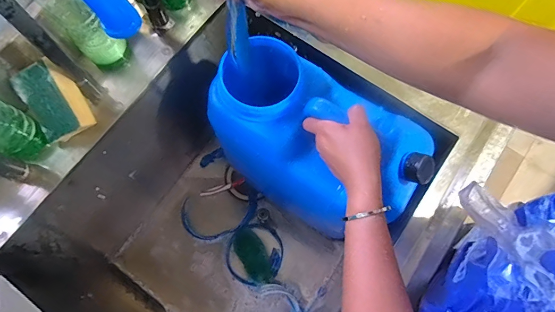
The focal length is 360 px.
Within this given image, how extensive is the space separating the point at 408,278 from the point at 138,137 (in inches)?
25.25

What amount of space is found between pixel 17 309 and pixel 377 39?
1.780 feet

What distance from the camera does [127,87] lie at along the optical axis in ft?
1.843

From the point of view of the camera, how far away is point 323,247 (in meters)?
0.818

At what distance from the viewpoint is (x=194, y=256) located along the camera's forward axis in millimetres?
804

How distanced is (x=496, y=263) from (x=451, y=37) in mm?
197

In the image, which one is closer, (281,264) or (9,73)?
(9,73)

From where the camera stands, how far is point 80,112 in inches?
18.84

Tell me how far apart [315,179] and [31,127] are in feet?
1.302

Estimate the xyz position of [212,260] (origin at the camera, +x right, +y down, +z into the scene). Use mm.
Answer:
(-146, 236, 800)

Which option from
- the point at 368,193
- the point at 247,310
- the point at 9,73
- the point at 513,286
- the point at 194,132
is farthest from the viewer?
the point at 194,132

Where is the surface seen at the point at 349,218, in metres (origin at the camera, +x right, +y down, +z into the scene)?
(0.082, 0.071, 0.403)

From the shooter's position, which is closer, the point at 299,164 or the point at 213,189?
the point at 299,164

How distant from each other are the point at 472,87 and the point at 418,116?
0.209 meters

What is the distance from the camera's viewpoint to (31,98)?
48.4 centimetres

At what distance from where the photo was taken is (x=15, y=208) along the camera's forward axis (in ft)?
2.149

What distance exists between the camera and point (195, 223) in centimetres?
83.7

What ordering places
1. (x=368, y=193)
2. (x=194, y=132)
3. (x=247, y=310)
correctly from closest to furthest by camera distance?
1. (x=368, y=193)
2. (x=247, y=310)
3. (x=194, y=132)

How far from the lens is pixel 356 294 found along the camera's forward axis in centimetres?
35.9

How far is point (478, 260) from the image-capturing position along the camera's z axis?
351 millimetres

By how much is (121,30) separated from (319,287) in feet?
2.370

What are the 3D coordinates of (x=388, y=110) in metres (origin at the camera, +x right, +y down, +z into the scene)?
(0.169, -0.069, 0.539)

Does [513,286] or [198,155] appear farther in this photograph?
[198,155]
